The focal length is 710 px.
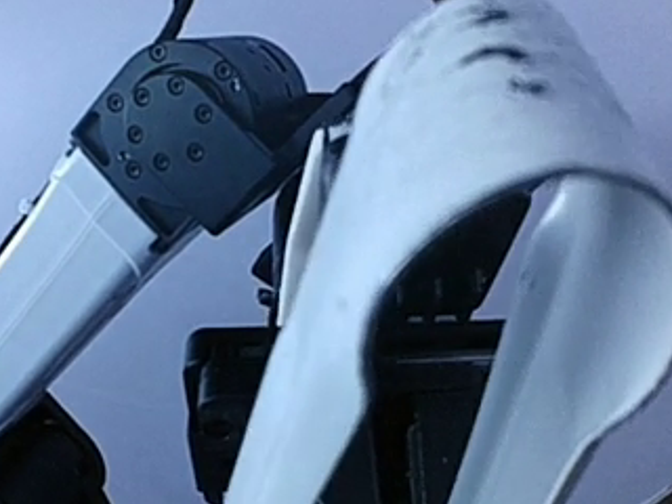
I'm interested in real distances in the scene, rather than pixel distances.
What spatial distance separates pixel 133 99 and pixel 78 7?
1.238 ft

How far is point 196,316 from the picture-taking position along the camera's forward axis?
611 millimetres

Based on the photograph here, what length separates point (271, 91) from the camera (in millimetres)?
253

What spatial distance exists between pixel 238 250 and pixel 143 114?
0.369 metres

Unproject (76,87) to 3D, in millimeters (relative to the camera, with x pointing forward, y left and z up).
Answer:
(562, 216, 140)

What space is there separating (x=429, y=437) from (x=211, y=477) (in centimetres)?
7.2

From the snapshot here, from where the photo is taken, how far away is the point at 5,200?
0.565m

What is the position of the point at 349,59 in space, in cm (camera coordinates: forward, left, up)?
(58.8, -1.2, 16.2)

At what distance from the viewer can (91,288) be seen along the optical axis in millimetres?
280

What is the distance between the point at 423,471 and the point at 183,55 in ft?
0.513

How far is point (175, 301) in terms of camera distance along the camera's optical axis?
23.93 inches

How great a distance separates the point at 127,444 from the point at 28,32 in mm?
378

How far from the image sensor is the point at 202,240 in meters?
0.604

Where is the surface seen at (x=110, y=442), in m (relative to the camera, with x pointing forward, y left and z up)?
(0.616, 0.207, -0.174)

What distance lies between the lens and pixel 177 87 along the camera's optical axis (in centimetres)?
23.5

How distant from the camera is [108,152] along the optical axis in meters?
0.253

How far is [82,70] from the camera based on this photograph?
0.561 m
